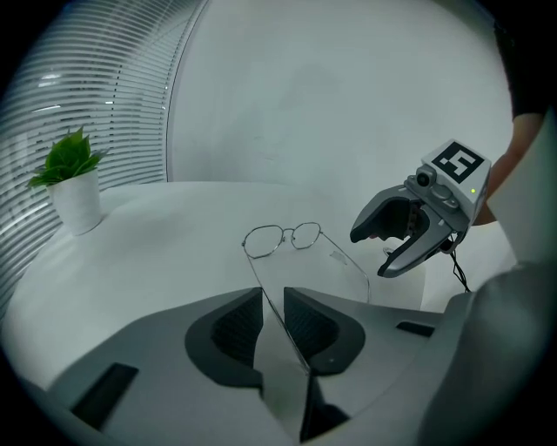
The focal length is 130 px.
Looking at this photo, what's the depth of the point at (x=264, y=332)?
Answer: The camera is 0.097 m from the point at (x=264, y=332).
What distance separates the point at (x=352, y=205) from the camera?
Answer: 0.653 m, roughly.
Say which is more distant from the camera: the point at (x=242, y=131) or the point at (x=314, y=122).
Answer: The point at (x=242, y=131) lies farther out.
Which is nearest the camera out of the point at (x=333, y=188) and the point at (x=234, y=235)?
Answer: Should be the point at (x=234, y=235).
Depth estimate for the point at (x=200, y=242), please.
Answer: That's 0.180 m.
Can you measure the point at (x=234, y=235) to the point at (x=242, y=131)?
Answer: Best guess: 0.717 m.
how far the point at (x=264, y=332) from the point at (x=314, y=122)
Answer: Estimated: 0.769 m.
